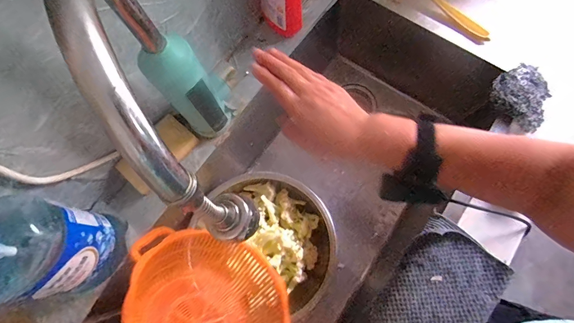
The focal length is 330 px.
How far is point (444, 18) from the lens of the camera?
566mm

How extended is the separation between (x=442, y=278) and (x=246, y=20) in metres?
0.504

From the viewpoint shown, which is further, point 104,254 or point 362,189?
point 362,189

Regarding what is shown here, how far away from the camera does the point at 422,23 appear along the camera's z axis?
22.51 inches

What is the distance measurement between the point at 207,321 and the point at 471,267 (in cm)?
39.0

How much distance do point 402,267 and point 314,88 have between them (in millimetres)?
285

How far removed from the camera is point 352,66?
76.4 centimetres

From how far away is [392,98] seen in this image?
76.4cm

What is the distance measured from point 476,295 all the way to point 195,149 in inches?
18.31

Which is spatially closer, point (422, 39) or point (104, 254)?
point (104, 254)

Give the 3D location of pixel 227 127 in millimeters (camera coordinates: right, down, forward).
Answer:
(-96, -57, 543)

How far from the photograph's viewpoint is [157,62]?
1.156 ft

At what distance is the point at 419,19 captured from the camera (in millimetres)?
573

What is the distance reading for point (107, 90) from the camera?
0.164 m

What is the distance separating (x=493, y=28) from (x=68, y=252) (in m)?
2.469

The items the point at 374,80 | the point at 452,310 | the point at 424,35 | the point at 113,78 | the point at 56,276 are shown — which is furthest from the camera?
the point at 374,80

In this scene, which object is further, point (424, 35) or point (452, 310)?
point (424, 35)

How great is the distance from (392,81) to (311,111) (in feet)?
1.434

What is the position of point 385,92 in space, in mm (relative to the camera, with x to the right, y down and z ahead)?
(235, -164, 765)

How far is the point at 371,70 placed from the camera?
745 mm

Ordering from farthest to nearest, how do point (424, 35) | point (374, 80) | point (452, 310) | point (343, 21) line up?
point (374, 80) → point (343, 21) → point (424, 35) → point (452, 310)

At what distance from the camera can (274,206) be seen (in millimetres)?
652

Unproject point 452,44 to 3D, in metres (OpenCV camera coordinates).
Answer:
(0.290, -0.206, 0.556)
